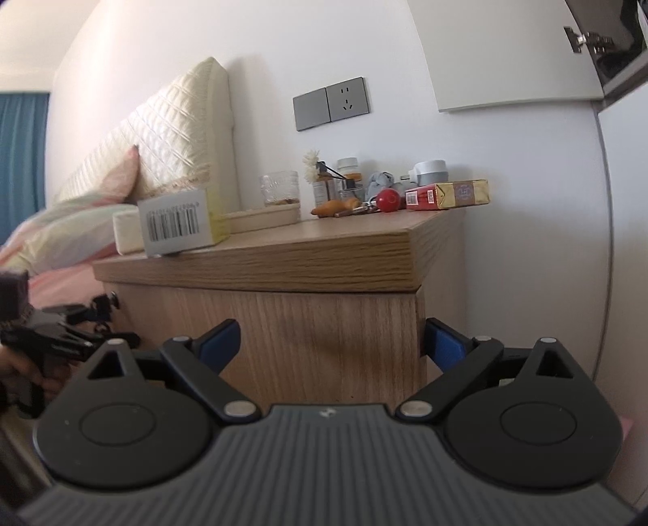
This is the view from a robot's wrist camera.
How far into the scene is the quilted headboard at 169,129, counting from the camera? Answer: Around 25.3 in.
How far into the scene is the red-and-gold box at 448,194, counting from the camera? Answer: Around 8.8 in.
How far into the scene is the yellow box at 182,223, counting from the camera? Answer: Around 7.1 in.
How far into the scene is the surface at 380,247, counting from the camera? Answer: Around 4.7 in.
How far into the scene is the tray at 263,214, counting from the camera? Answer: Around 16.5 in.
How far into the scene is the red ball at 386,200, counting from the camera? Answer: Around 13.7 in.
